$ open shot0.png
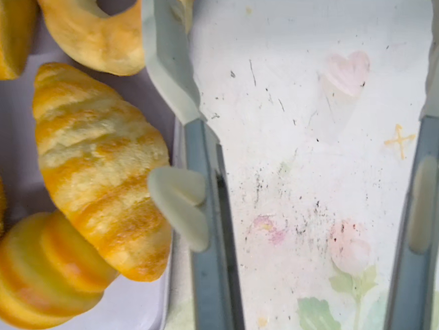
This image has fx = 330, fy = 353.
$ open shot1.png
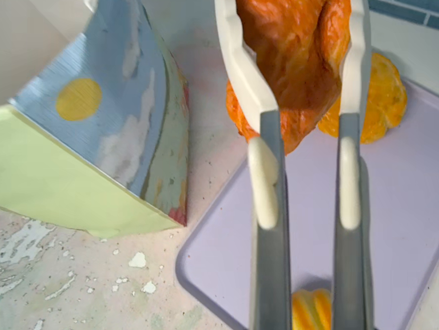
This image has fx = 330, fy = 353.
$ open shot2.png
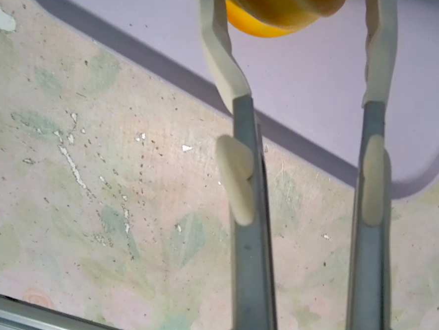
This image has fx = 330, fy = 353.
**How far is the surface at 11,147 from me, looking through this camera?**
284 millimeters.

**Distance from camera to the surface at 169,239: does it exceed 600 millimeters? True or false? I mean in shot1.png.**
False.

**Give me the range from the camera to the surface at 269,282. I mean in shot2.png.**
74 millimeters.

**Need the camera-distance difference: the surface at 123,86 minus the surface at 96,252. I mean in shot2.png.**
-70 millimeters.

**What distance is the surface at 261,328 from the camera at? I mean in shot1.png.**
73 millimeters.

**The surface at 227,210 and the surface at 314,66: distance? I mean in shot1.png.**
325 millimeters.

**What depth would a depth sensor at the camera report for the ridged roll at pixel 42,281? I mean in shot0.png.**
235 millimeters.

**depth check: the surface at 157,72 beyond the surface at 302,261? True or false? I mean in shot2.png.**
False.

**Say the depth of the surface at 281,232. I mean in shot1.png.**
78 millimeters.

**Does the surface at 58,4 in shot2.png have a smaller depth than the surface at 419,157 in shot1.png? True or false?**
True.

